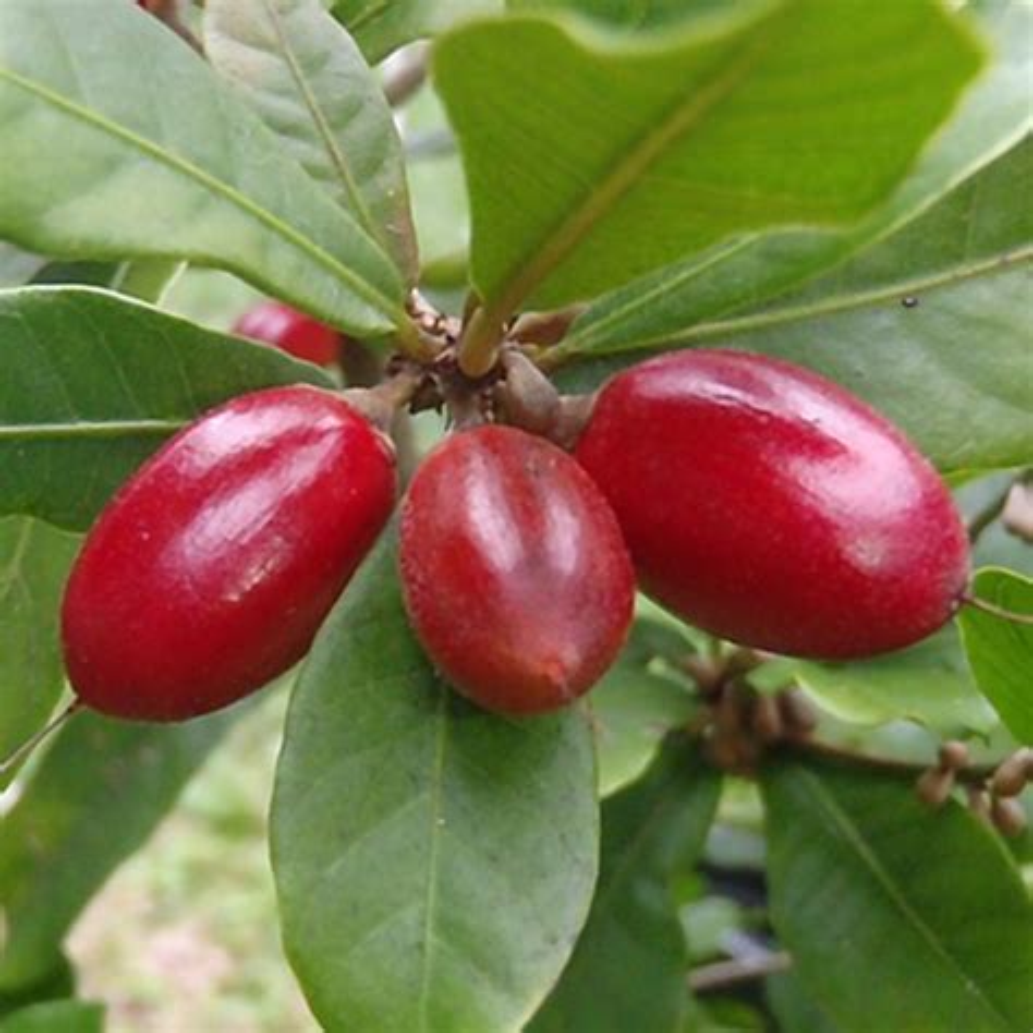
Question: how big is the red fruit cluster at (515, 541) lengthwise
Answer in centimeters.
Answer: 5.2 cm.

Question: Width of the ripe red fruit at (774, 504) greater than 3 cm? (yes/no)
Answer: No.

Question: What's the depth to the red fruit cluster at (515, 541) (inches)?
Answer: 7.2 in.

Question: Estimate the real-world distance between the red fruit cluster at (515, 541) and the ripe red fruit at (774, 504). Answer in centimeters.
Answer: 1.5 cm.

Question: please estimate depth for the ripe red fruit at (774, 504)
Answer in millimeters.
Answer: 183 mm.

